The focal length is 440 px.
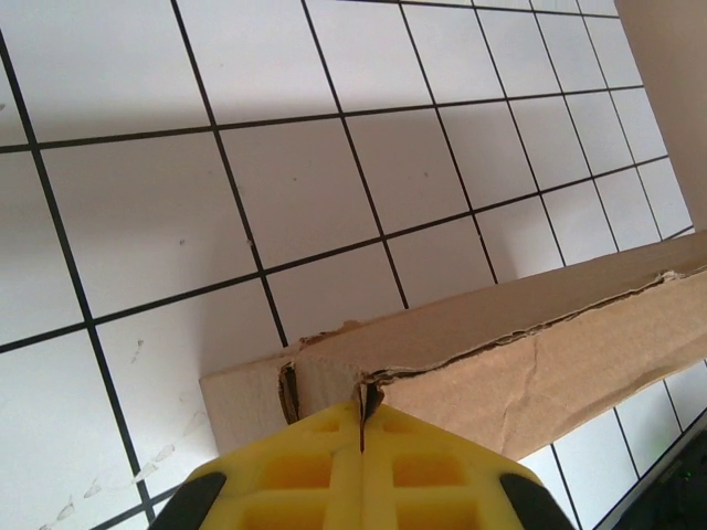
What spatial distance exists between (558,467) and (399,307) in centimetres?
20.8

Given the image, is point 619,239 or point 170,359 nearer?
point 170,359

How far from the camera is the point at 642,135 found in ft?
1.828

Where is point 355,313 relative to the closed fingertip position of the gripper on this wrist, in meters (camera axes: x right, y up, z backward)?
(0.001, 0.002, -0.214)

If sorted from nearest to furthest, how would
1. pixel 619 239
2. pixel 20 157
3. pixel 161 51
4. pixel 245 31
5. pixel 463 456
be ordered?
pixel 463 456 < pixel 20 157 < pixel 161 51 < pixel 245 31 < pixel 619 239

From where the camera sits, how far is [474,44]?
427mm

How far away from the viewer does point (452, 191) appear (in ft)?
1.231

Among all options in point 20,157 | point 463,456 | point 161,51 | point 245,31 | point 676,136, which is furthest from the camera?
point 676,136

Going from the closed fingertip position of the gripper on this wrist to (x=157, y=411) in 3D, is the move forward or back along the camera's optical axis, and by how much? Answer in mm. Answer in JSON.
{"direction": "forward", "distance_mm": 144}

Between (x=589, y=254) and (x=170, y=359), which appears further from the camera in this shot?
(x=589, y=254)

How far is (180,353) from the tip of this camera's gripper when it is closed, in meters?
0.185

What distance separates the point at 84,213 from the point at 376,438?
230 millimetres

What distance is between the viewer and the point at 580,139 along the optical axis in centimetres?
48.6

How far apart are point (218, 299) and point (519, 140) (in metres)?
0.334

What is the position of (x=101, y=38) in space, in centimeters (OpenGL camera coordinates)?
(-15.0, 13.8, -26.0)

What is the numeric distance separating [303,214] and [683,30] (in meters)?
0.621

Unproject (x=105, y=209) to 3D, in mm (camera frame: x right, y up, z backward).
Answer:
(-138, 33, -244)

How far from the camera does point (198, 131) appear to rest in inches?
10.93

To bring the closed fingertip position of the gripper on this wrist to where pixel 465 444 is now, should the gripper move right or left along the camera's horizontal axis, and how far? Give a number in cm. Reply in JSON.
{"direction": "right", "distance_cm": 1.8}

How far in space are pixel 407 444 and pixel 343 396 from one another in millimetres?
27

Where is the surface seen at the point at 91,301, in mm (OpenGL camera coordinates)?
(-140, -19, -232)

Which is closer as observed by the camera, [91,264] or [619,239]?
[91,264]

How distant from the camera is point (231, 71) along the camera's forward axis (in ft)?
0.973

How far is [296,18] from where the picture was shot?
331mm

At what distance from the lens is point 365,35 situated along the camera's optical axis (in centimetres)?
36.0

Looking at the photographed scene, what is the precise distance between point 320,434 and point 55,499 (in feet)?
0.683

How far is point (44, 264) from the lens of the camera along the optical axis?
0.226 metres
